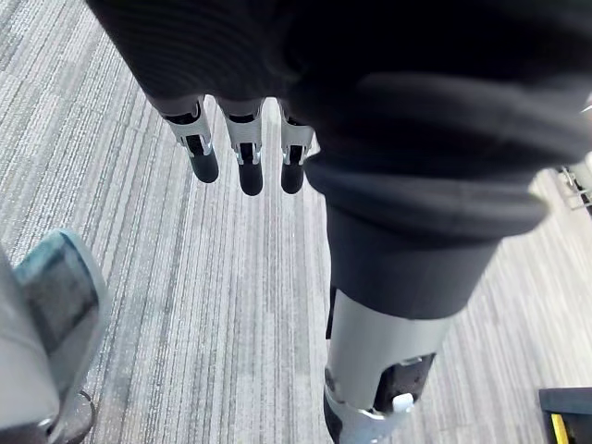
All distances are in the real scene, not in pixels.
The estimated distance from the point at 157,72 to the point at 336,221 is 6.0 centimetres.
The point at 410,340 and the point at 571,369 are 154.8 centimetres apart.
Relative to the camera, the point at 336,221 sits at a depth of 7.0 centimetres.
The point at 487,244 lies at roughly 6.3 centimetres from the camera.
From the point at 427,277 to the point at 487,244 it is 1.5 centimetres.
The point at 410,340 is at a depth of 7.5 centimetres.
